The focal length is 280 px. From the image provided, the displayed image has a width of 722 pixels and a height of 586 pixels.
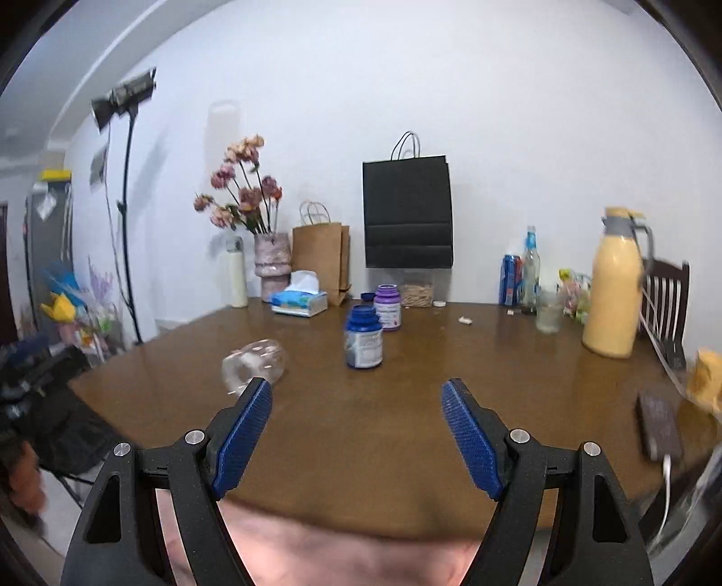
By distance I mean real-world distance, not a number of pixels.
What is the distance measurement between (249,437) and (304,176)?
0.976m

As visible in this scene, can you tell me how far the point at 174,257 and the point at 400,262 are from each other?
1.097 m

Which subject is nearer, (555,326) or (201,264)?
(555,326)

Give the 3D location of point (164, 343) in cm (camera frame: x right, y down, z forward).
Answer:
(-47.0, 9.2, 55.6)

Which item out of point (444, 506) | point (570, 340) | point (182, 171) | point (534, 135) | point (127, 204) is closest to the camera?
point (444, 506)

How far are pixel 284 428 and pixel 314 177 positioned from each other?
2.774 ft

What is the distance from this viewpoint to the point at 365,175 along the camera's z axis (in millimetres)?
753

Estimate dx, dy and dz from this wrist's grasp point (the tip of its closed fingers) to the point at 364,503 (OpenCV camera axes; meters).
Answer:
(0.006, 0.134, 0.066)

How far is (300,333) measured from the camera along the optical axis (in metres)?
0.632

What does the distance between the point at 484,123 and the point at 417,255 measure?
53.9 centimetres

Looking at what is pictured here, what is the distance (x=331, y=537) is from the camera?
0.523ft

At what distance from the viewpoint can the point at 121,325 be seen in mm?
1426

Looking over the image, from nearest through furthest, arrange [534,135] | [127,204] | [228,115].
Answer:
[534,135] → [228,115] → [127,204]

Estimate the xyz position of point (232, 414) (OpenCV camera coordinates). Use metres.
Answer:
(-0.043, 0.038, 0.084)

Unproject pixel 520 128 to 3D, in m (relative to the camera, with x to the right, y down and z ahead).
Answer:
(0.558, -0.604, 0.675)

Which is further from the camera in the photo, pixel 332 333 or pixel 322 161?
pixel 322 161

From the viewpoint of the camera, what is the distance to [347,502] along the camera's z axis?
197 mm

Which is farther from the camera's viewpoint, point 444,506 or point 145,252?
point 145,252

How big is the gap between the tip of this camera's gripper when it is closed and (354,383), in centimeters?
29.0

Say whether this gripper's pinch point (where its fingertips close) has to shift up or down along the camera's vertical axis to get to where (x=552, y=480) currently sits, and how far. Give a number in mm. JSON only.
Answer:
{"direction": "down", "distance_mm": 16}

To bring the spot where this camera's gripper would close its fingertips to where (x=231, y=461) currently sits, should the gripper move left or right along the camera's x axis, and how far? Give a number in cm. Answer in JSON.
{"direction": "left", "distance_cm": 3.9}

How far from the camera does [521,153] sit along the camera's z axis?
70.1 centimetres

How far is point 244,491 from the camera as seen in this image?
0.654 feet

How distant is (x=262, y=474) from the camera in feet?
0.738

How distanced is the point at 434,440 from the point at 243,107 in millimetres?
1291

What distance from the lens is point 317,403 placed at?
0.357m

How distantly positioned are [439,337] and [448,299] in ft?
1.140
